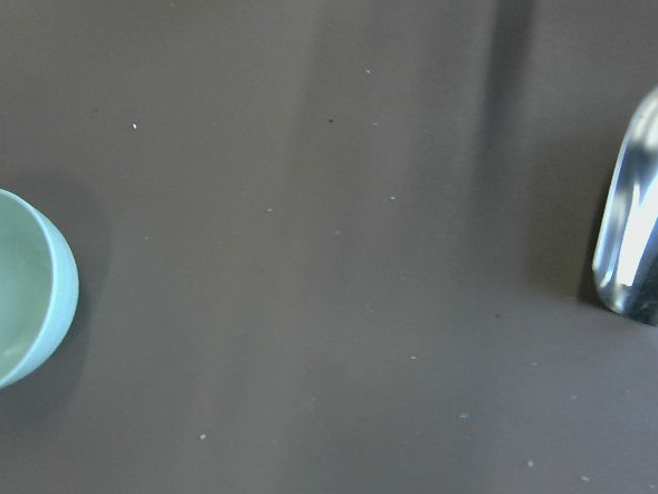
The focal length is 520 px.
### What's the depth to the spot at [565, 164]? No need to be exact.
13 inches

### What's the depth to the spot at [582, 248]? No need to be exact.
12 inches

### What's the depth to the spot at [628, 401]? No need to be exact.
11 inches

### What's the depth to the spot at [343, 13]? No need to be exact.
14 inches

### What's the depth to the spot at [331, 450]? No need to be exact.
12 inches

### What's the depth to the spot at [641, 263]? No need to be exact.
11 inches

